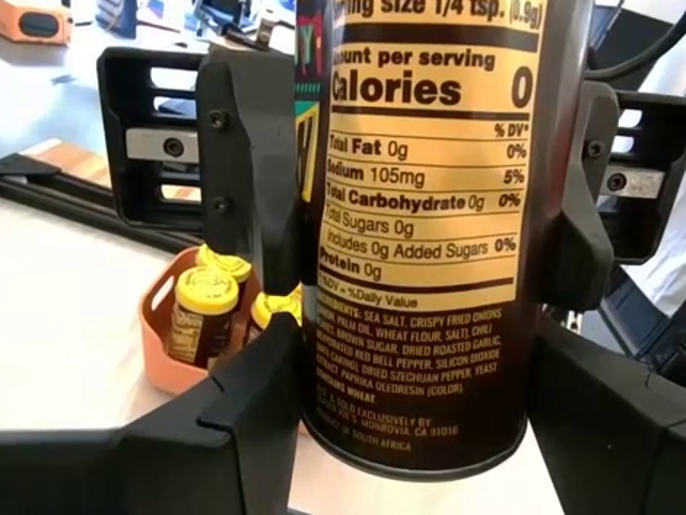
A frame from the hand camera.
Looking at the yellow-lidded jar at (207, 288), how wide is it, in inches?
1.8
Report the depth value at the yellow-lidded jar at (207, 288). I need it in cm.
38.4
